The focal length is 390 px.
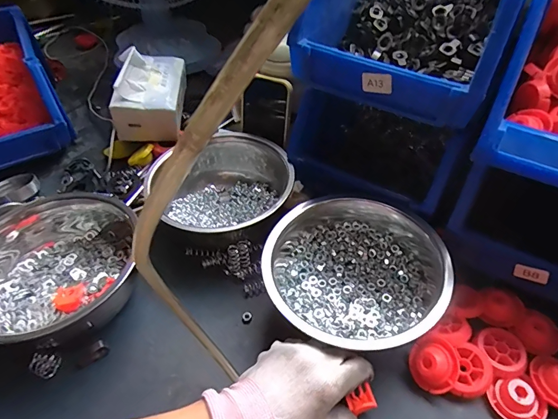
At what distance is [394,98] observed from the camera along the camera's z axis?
37.8 centimetres

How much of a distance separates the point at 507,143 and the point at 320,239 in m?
0.229

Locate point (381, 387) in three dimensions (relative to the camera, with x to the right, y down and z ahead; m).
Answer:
(0.099, 0.172, 0.377)

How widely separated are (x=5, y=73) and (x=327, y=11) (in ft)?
1.937

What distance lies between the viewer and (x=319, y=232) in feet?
1.571

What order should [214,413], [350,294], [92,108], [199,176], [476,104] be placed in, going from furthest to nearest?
[92,108] > [199,176] > [350,294] > [476,104] > [214,413]

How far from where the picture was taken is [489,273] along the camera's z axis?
16.95 inches

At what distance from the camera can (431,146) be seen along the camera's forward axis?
525 millimetres

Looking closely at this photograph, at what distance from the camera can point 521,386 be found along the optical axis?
0.355 meters

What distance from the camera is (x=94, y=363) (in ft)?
1.359

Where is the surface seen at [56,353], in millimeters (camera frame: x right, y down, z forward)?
(-228, 148, 410)

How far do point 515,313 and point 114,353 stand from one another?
426 millimetres

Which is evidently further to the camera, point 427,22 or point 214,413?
point 427,22

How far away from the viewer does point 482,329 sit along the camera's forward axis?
0.397 m

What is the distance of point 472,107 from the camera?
1.116ft

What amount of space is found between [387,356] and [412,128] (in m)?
0.311

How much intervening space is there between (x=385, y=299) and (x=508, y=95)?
23.7 cm

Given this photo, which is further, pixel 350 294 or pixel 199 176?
pixel 199 176

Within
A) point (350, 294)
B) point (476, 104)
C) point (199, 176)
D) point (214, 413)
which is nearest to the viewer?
point (214, 413)

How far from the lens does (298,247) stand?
46.6 cm

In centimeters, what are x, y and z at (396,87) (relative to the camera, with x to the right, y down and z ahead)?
(11.4, -11.8, 36.9)

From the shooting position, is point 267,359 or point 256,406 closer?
point 256,406
